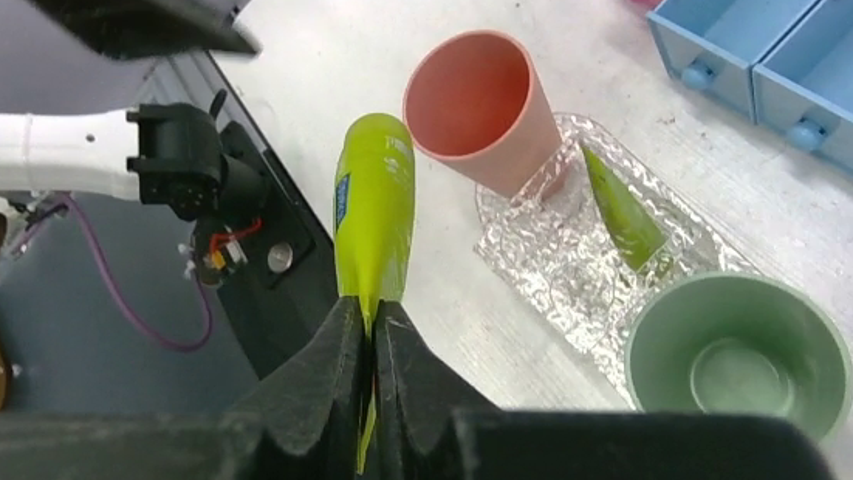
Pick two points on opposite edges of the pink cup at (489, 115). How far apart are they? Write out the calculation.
Physical size ≈ 10.4 cm
Opposite edges: (428, 54), (539, 166)
Size in the image = √((539 − 428)² + (166 − 54)²) = 158 px
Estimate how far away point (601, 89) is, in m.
0.47
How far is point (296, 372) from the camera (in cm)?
9.4
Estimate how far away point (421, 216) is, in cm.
52.8
